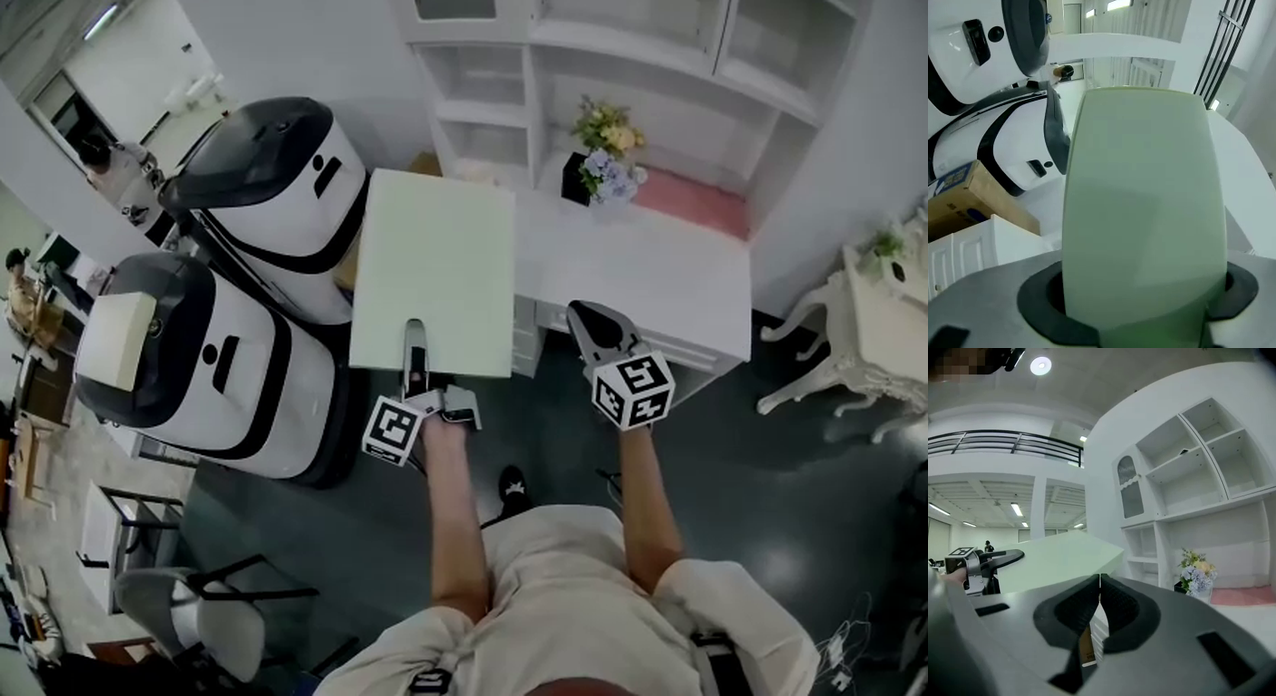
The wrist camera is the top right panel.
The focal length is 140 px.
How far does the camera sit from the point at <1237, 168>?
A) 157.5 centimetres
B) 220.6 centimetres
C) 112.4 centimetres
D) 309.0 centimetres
C) 112.4 centimetres
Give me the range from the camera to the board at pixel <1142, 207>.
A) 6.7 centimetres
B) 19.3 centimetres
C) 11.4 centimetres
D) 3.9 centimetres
A) 6.7 centimetres
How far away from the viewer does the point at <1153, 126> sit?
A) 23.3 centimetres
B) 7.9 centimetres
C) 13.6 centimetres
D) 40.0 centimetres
B) 7.9 centimetres
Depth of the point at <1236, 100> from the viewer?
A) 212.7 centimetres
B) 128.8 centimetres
A) 212.7 centimetres
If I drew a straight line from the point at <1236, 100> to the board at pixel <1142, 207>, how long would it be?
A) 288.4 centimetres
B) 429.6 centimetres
B) 429.6 centimetres
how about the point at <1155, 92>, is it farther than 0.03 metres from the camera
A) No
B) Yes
B) Yes
